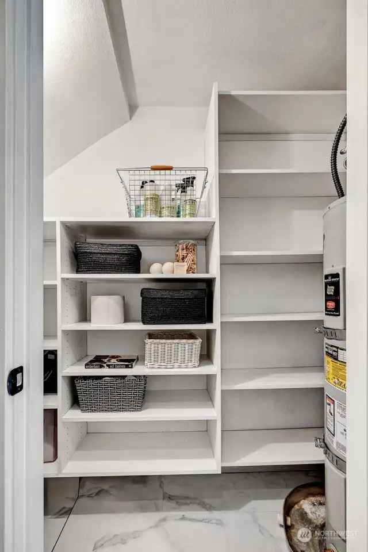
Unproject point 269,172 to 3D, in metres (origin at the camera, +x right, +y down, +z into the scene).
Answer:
(0.40, -0.48, 1.75)

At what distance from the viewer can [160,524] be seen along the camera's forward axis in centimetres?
170

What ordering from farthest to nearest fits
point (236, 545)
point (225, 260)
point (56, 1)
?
point (225, 260)
point (236, 545)
point (56, 1)

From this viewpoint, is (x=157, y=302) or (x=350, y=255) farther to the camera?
(x=157, y=302)

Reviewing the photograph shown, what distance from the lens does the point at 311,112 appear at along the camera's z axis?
183cm

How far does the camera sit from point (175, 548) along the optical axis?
155cm

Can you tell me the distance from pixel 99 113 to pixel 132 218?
65cm

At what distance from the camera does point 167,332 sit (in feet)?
6.64

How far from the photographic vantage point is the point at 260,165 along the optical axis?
2104 mm

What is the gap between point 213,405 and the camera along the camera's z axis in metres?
1.82

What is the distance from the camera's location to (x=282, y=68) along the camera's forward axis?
5.89 ft

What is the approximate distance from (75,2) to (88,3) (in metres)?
0.05

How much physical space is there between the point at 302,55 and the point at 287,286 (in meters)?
1.12

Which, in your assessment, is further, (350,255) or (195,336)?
(195,336)

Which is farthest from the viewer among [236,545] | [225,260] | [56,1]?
[225,260]

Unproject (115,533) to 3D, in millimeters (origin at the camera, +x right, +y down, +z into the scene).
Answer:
(-299, 1121, 1647)

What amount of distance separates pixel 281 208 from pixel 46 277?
4.46 ft

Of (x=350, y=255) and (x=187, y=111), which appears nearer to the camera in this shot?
(x=350, y=255)

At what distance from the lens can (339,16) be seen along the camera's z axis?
144cm

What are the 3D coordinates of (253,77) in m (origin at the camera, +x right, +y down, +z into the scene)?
(0.35, -0.99, 1.89)

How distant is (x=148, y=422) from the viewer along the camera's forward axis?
2105mm

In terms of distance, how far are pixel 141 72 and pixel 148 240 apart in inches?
32.8

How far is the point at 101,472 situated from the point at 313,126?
1991 millimetres
